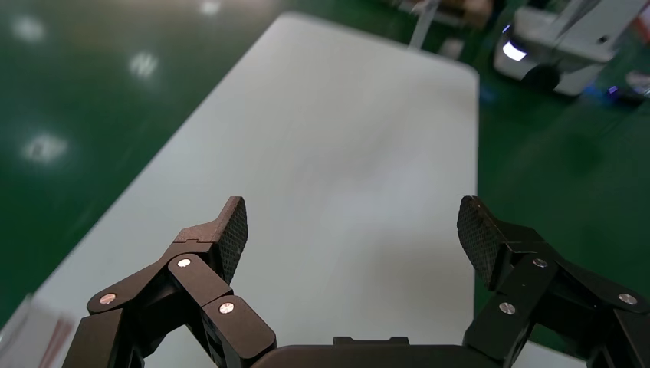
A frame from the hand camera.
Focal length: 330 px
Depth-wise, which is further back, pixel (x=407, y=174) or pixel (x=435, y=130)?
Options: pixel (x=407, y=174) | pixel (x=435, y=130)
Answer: pixel (x=435, y=130)
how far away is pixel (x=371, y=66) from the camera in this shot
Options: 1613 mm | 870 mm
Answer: 870 mm
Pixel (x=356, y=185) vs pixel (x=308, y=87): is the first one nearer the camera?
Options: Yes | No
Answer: Yes
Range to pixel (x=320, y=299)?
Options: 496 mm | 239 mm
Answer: 496 mm
